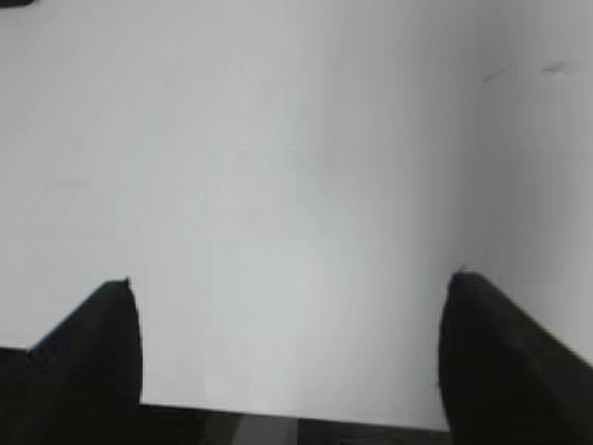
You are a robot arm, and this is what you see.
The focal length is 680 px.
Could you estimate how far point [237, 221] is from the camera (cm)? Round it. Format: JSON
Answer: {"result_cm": 34}
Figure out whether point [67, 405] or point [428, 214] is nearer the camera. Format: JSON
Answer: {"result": "point [67, 405]"}
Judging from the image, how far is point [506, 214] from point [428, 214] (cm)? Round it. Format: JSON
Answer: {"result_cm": 4}
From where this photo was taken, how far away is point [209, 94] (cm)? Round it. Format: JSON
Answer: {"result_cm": 33}
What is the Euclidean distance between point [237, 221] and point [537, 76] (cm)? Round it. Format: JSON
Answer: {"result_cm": 16}
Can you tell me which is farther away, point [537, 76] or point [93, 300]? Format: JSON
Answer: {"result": "point [537, 76]"}
